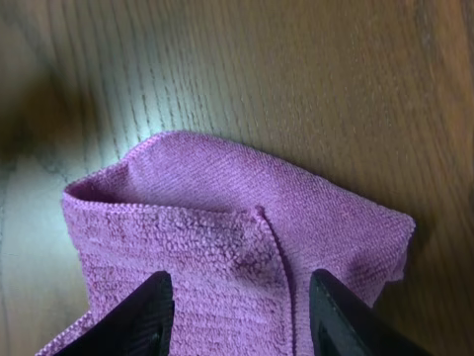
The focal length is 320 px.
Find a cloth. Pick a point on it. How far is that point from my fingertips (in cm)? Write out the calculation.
Where the fingertips would meet: at (236, 294), depth ≈ 9.5 cm
Cloth: at (203, 211), depth ≈ 14.7 cm
Ahead = object depth - fingertip depth = 14.7 - 9.5 = 5.2 cm
Right of the fingertips ≈ -1.5 cm
Down from the fingertips ≈ -1.9 cm
Straight-line distance = √(ahead² + right² + down²) = √(5.2² + (-1.5)² + (-1.9)²) = 5.7 cm
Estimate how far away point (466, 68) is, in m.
0.142
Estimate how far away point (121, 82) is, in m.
0.170
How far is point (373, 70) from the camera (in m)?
0.149
